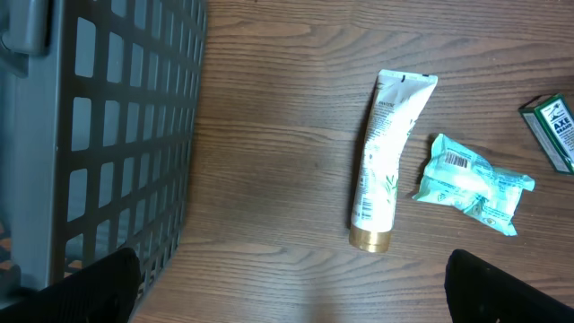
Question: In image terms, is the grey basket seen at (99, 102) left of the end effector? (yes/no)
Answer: yes

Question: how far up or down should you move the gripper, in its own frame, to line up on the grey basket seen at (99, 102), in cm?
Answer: 3.4 up

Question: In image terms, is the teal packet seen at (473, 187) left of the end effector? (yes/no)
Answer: no

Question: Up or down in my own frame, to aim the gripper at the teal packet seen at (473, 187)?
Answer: down

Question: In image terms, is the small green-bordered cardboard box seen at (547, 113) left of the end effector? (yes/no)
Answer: no

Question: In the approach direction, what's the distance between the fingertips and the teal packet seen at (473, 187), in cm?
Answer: 20.6

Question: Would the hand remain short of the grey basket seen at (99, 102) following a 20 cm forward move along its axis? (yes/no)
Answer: no

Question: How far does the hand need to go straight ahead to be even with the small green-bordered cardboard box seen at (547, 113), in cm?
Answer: 24.1

